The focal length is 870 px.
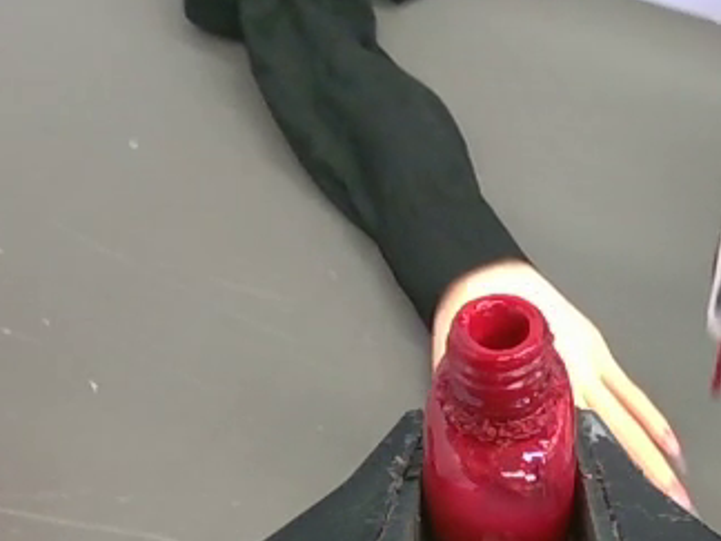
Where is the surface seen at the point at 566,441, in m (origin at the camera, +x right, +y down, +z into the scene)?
(0.025, 0.021, 0.103)

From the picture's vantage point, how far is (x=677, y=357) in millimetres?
453

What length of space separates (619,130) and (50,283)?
36.7 centimetres

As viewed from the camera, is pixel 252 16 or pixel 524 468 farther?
pixel 252 16

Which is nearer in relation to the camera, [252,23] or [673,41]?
[252,23]

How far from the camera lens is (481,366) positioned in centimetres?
9.5

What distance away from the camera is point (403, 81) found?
0.552 meters

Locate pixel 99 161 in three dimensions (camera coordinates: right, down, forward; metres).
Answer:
(-0.165, -0.069, 0.592)

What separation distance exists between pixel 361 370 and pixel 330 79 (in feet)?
0.658

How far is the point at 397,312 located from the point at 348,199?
0.262ft

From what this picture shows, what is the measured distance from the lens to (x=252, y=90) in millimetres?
630

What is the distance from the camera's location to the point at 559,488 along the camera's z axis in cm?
10.3

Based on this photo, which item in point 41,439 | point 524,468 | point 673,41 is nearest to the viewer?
point 524,468

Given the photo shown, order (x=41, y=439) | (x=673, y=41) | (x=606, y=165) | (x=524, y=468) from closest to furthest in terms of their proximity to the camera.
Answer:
1. (x=524, y=468)
2. (x=41, y=439)
3. (x=606, y=165)
4. (x=673, y=41)

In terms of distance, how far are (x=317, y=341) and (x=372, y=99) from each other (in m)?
0.156

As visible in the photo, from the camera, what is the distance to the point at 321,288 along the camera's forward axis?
50.6 centimetres

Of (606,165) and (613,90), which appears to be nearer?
(606,165)

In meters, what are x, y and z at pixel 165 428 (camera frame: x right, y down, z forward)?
(-0.097, 0.080, 0.453)

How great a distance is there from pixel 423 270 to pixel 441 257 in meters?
0.012

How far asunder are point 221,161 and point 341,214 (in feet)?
0.307

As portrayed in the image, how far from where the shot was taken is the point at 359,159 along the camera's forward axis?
1.717ft

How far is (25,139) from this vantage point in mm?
611

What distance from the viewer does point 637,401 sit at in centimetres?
40.7
